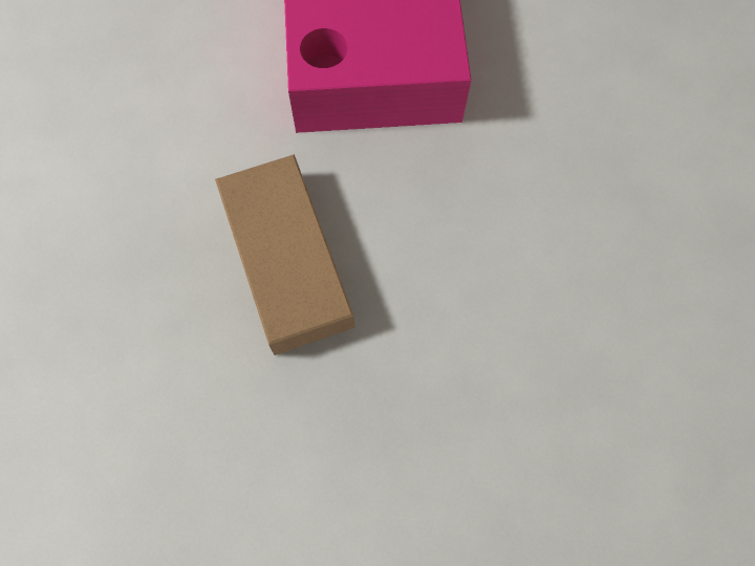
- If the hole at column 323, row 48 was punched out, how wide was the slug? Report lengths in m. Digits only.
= 0.019
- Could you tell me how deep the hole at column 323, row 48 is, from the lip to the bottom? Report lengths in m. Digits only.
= 0.017
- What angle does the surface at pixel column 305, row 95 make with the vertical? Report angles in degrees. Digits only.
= 1
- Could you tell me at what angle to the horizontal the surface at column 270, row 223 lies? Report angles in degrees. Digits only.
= 0
